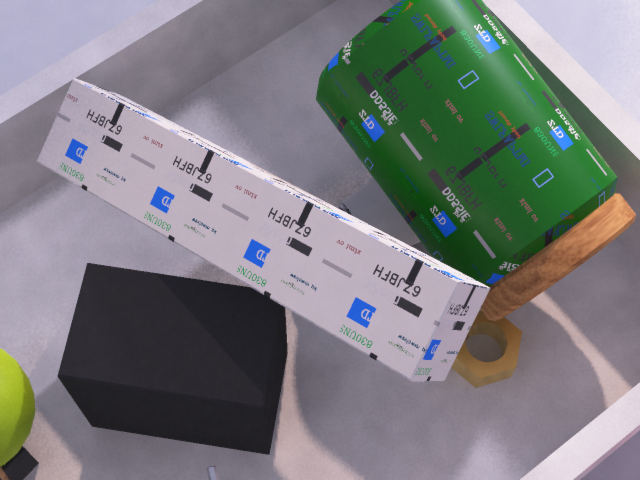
- Depth reading at the nut at x=498, y=367? Answer in a sentence.
- Relative to the camera, the nut at x=498, y=367 sits at a depth of 54.1 cm.
- Find the distance between the nut at x=498, y=367 and the box at x=266, y=232. Answer in a sentence.
- The direct distance between the nut at x=498, y=367 and the box at x=266, y=232 works out to 14.9 cm.
- Is the gap between the camera and the jar at x=473, y=148 smaller than 23 cm? Return a boolean.
- false
- Find the depth of the box at x=266, y=232. Answer in a sentence.
- By my estimate, the box at x=266, y=232 is 45.9 cm from the camera.
- Verify: pixel x=406, y=285 has smaller depth from the camera than pixel x=137, y=468. Return a boolean.
- true
- So is pixel x=427, y=300 further from the camera than 32 cm, would you say? Return a boolean.
- true
